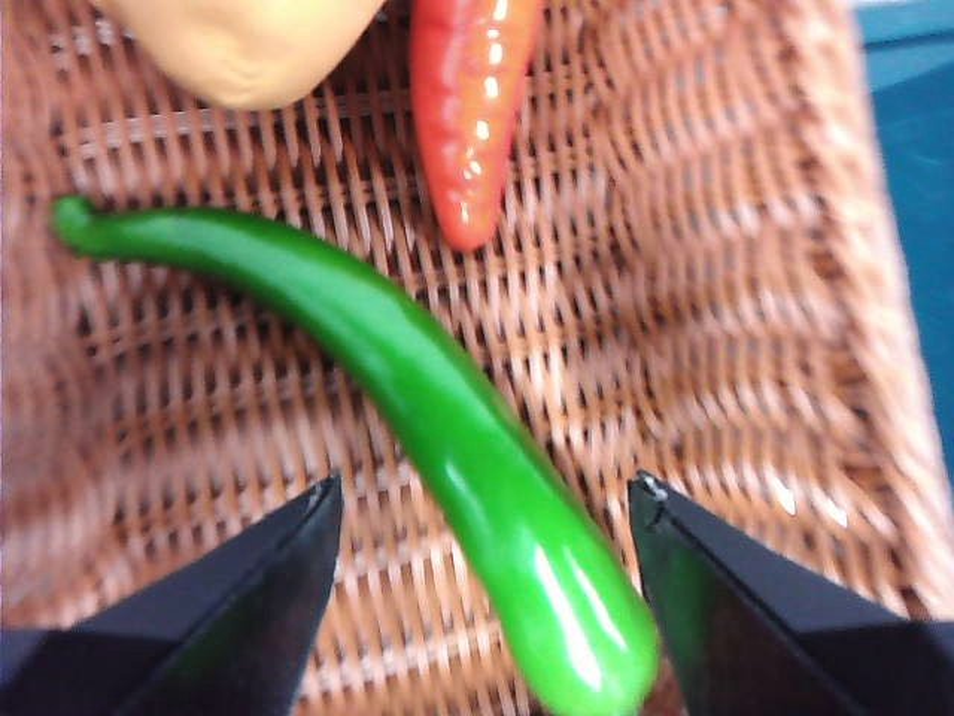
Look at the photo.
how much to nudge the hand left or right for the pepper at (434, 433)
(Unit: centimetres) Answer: 1.1cm left.
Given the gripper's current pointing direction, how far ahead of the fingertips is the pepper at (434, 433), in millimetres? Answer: Roughly 13mm.
